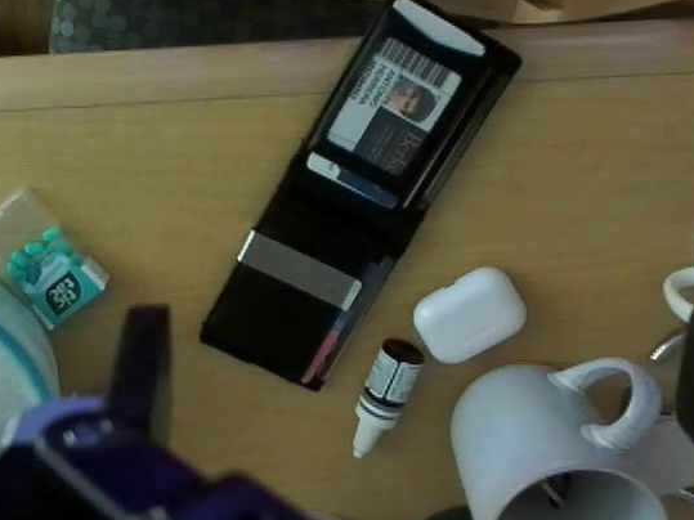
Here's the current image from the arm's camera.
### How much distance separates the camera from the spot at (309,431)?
roughly 0.600 meters

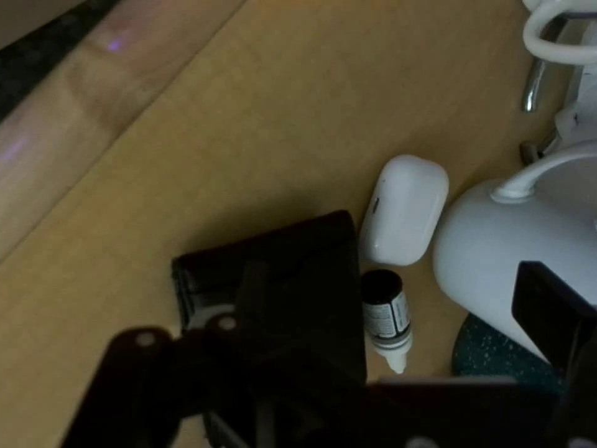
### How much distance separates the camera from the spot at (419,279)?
roughly 0.311 meters

